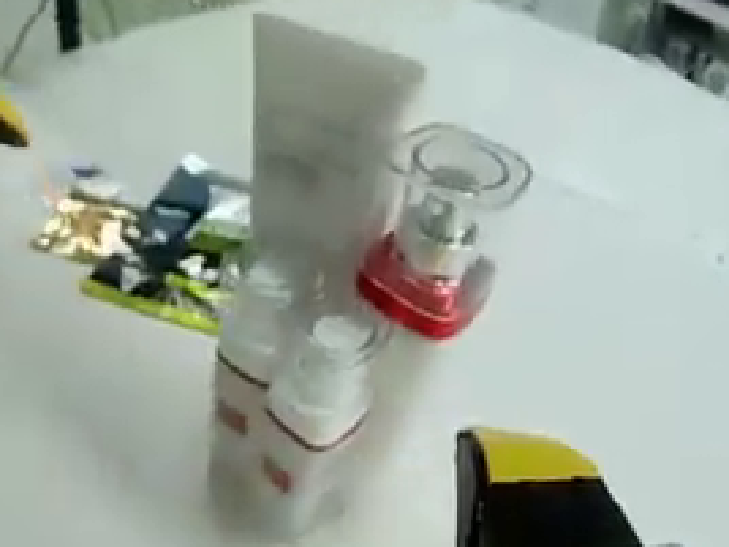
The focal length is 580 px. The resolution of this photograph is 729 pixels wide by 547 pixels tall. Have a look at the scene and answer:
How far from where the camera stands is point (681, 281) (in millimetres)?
429

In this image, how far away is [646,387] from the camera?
13.30 inches

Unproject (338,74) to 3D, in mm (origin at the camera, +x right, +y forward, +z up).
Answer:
(-6, 165, 59)

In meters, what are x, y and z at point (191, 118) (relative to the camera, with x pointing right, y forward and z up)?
(-0.154, 0.492, 0.141)

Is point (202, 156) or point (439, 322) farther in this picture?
point (202, 156)

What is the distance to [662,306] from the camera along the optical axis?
0.402 meters

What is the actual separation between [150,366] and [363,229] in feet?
0.532

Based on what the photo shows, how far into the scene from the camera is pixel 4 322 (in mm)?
282

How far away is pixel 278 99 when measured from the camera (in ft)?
0.586

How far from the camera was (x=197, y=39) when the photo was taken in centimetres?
65.3

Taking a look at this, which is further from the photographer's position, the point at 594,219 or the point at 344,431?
the point at 594,219

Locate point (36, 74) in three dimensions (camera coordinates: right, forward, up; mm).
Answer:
(-349, 524, 214)

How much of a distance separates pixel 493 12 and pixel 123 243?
2.867 feet

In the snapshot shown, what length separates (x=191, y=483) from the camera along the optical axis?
0.244 meters

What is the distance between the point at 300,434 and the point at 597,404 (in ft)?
0.714

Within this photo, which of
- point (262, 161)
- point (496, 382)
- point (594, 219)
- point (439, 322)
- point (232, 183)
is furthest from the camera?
point (594, 219)

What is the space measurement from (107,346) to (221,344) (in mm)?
126

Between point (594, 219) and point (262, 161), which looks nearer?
point (262, 161)

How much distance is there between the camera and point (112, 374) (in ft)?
0.908

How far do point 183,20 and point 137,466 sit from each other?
64.9 cm

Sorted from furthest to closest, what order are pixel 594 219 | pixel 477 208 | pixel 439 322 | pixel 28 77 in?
pixel 28 77
pixel 594 219
pixel 439 322
pixel 477 208

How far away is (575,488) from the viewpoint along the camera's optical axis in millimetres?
98

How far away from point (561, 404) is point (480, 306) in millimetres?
174
